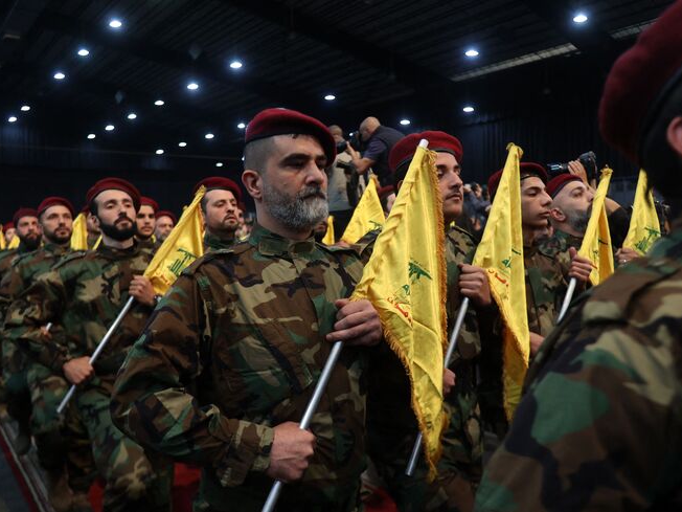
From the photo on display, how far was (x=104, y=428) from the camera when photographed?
344 cm

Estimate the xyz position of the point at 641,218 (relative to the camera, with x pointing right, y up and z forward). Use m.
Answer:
(2.10, 0.26, 4.19)

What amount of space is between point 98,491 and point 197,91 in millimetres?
14536

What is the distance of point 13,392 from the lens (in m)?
4.71

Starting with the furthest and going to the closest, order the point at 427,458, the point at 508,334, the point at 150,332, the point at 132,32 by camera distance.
the point at 132,32, the point at 508,334, the point at 427,458, the point at 150,332

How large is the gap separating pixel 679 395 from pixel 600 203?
334cm

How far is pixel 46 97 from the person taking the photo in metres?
19.3

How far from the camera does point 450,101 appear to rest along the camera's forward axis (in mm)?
14582

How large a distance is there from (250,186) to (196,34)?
11.6 metres

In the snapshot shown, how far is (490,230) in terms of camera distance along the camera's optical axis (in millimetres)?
3161

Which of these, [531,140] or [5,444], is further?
[531,140]

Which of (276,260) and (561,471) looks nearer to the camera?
(561,471)

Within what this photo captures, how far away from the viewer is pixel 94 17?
12.1 m

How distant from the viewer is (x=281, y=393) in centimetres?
195

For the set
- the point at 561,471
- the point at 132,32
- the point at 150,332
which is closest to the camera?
the point at 561,471

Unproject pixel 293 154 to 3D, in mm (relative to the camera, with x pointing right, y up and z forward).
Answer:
(-174, 372, 2218)

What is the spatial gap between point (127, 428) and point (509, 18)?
10.6m

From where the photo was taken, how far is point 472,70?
45.2 ft

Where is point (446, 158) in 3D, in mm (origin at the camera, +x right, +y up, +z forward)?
(553, 511, 3170)

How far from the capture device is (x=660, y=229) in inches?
180

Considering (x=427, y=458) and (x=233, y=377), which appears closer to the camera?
(x=233, y=377)

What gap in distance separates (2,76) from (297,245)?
18195mm

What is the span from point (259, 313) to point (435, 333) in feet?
2.56
